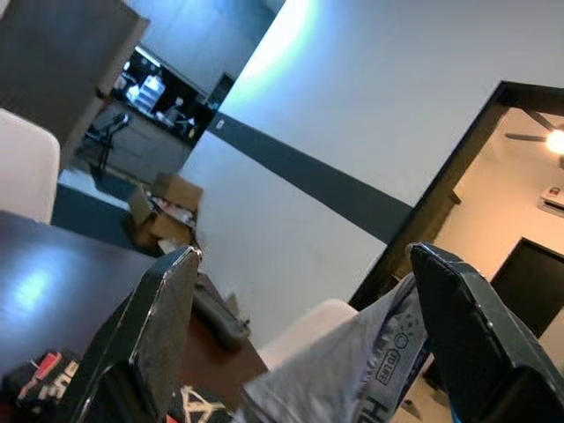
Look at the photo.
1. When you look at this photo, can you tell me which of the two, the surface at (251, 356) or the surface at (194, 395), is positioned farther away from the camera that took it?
the surface at (251, 356)
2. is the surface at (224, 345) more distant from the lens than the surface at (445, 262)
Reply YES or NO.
YES
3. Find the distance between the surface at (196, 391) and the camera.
452 millimeters
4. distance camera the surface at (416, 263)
107 millimeters
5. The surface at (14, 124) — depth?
1003 millimeters
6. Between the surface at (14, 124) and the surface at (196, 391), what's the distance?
977 millimeters
